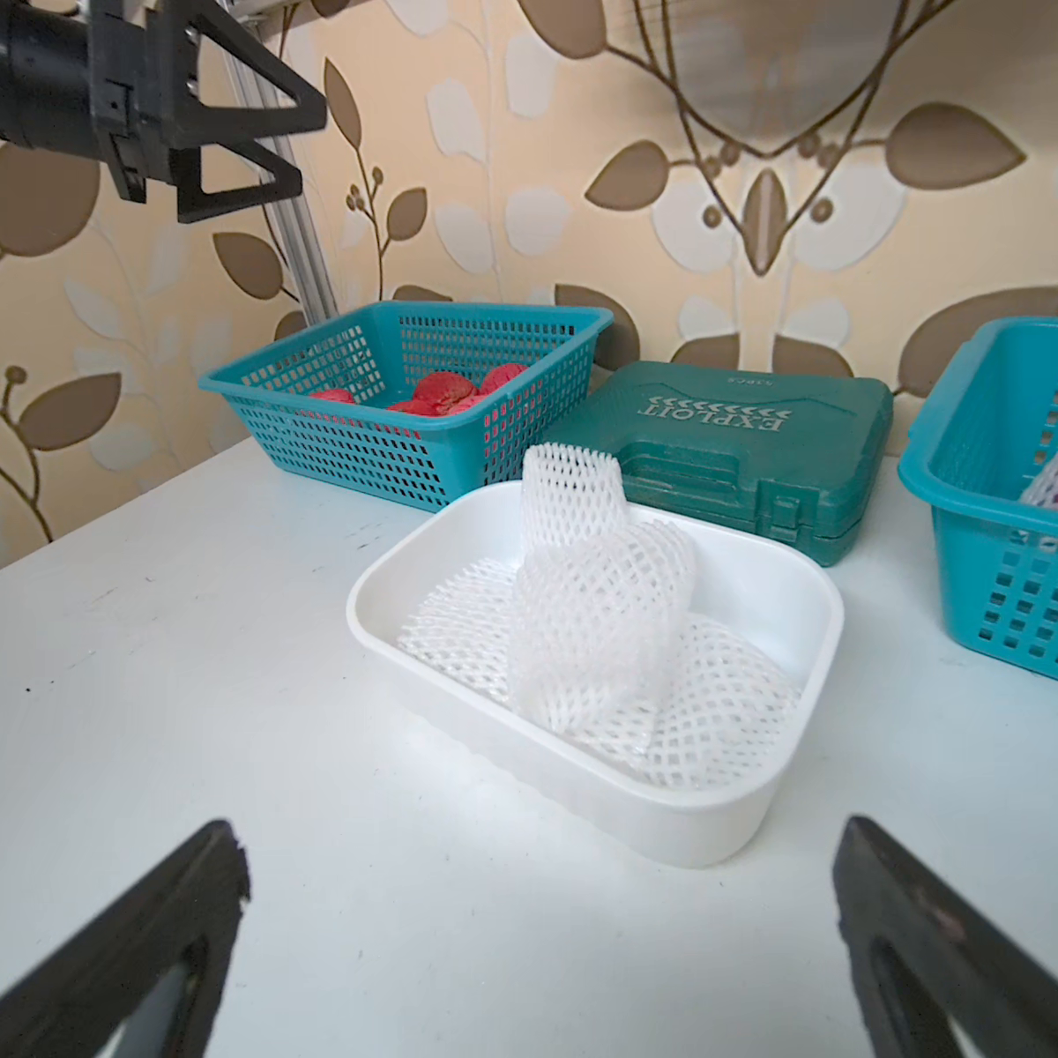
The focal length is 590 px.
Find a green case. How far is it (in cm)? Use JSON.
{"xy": [741, 450], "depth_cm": 43.0}
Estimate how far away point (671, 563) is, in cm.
32.7
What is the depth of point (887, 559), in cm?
39.5
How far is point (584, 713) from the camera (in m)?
0.270
